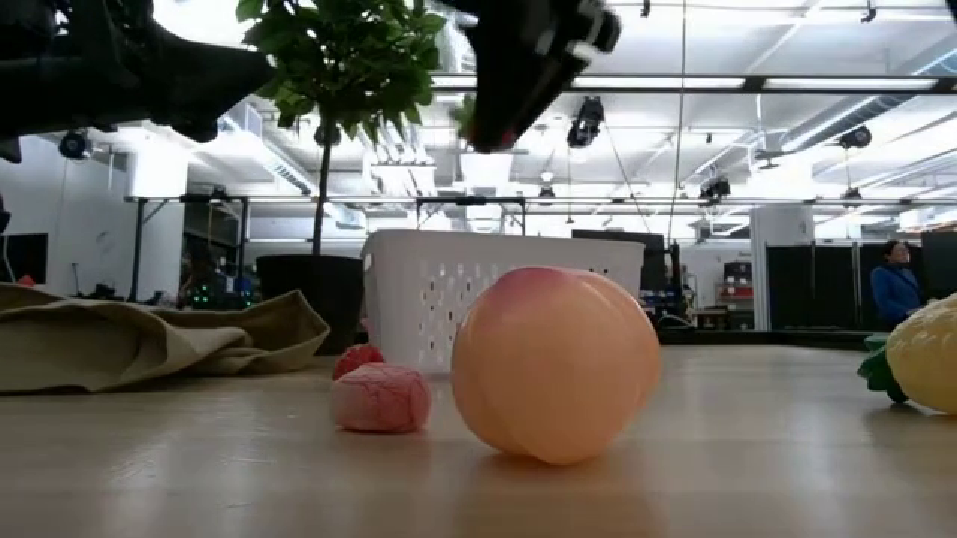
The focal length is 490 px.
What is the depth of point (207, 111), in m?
0.424
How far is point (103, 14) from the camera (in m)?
0.310
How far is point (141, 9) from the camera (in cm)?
40.7
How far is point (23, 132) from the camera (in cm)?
38.1
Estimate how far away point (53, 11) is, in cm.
39.8
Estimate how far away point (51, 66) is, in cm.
36.2
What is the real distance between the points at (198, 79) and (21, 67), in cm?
12.0
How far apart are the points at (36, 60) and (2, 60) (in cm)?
2.4
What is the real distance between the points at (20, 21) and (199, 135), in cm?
14.0
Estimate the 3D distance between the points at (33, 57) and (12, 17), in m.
0.037
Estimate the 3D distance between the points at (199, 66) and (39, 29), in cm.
12.6
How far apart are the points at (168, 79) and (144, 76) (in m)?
0.027
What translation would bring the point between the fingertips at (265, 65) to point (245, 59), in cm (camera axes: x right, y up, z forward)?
-0.7, -0.3, -2.0
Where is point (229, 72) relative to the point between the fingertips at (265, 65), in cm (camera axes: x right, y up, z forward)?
-1.8, -1.7, -2.5
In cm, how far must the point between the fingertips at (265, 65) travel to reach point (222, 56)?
3.6
